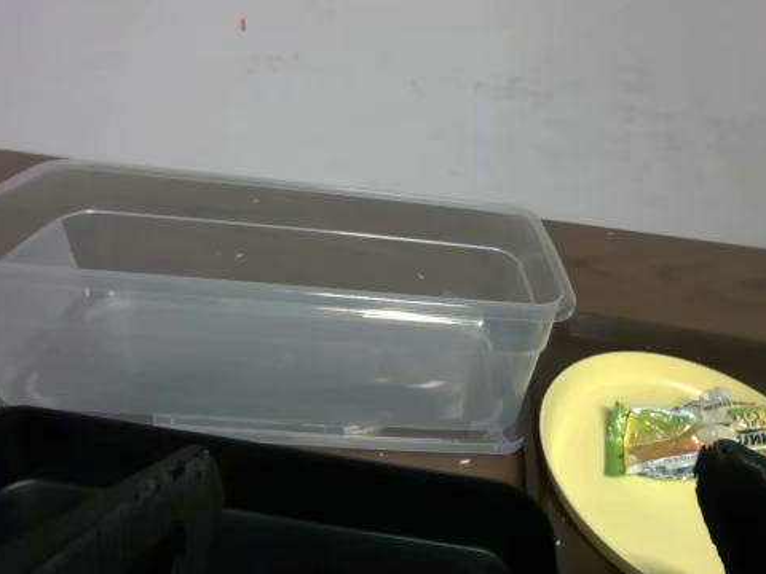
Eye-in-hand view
### left/right distance from the fingertips to the green-and-yellow wrapper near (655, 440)
Report lengths in meters.
Right 0.12 m

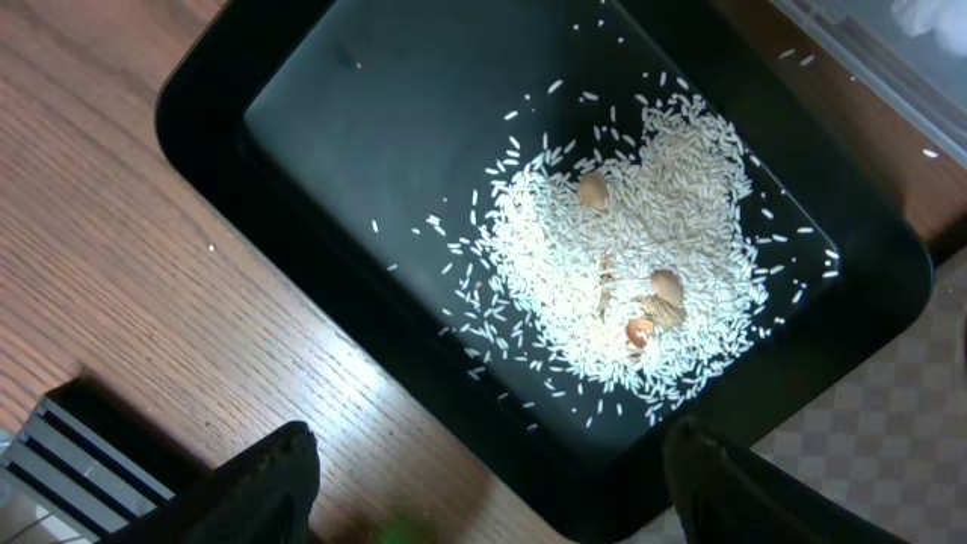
### left/right distance from the fingertips to the black tray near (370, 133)
Report lengths in meters.
Left 0.05 m

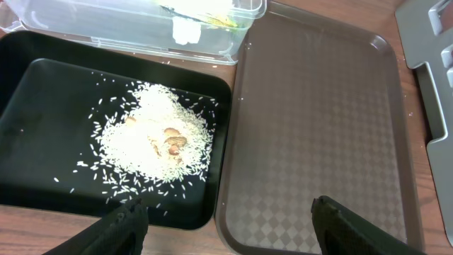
### left/right distance from the fingertips to the black tray near (52, 67)
Report lengths in meters.
Left 0.23 m

